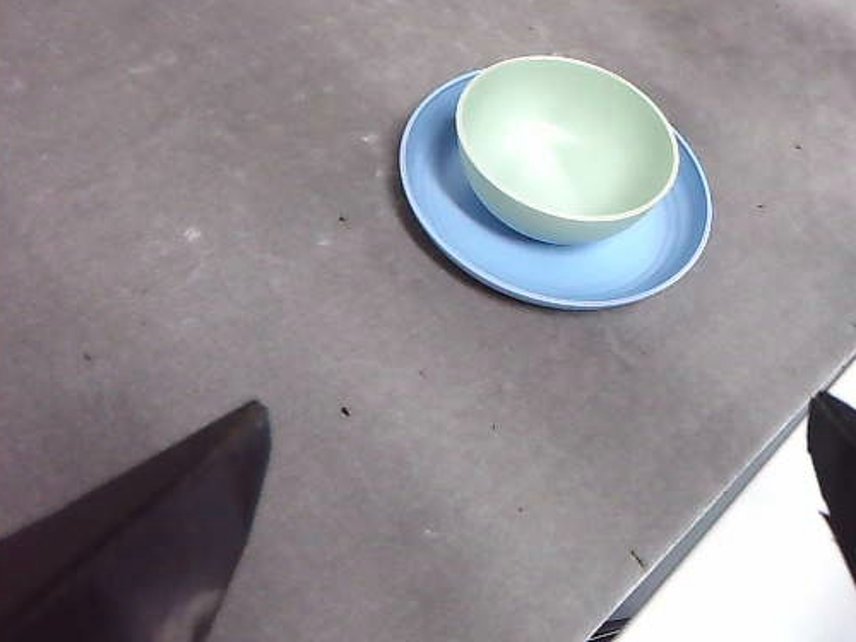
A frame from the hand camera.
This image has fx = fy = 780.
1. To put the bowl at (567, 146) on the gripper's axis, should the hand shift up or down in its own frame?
down
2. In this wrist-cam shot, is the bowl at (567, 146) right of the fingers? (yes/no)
yes
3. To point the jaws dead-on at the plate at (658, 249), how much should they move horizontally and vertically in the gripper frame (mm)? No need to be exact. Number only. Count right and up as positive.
[+72, -108]
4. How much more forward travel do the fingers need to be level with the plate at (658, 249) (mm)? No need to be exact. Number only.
345
